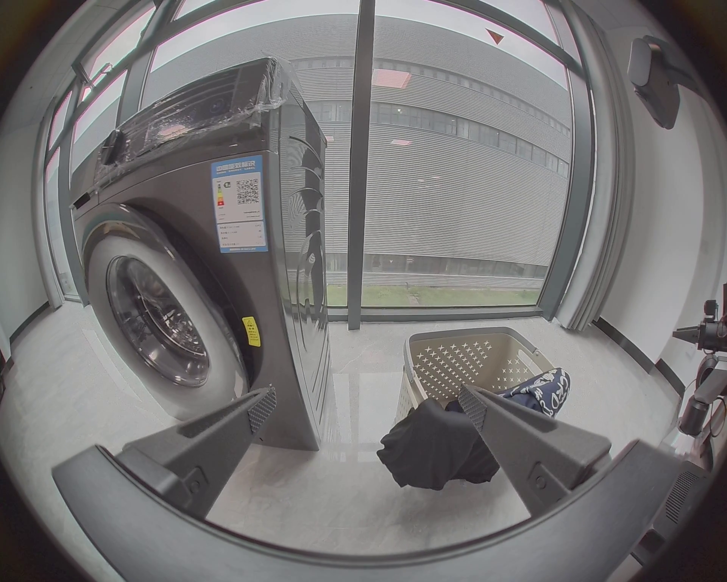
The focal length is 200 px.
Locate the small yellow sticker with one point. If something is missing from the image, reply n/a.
250,330

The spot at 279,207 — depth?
roughly 218 millimetres

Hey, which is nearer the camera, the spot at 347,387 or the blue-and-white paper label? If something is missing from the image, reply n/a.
the blue-and-white paper label

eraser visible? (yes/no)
no

